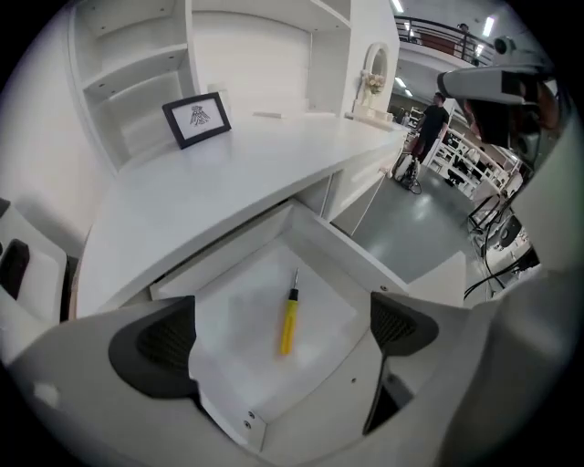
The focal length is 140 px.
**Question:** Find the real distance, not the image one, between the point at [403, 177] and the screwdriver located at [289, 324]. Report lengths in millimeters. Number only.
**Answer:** 2618

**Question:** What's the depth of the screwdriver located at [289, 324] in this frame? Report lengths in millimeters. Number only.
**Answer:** 210

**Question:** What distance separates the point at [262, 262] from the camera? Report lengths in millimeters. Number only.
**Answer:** 299

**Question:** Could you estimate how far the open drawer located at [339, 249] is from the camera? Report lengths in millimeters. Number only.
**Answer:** 265

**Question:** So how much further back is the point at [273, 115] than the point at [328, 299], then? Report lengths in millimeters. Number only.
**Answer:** 200

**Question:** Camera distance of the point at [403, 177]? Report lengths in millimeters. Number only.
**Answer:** 1758

